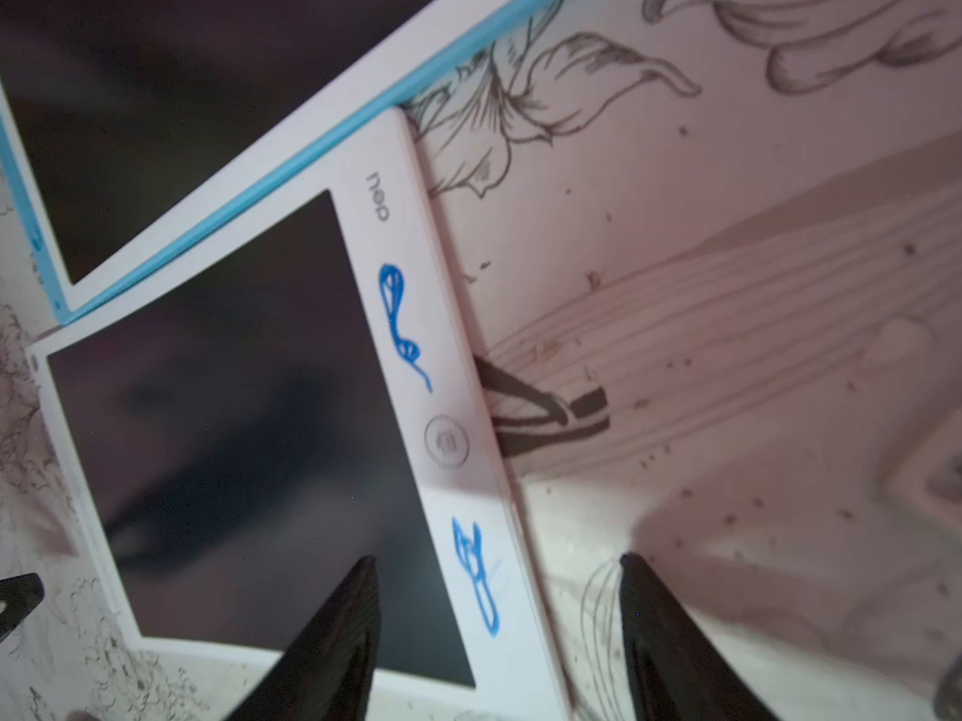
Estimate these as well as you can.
What planar nudge makes the fingers point straight at the tablet at (269, 423)?

left: 8.1 centimeters, up: 0.1 centimeters

By how much should the gripper move forward to bring its tips level with the tablet at (269, 423)?

approximately 5.5 centimeters

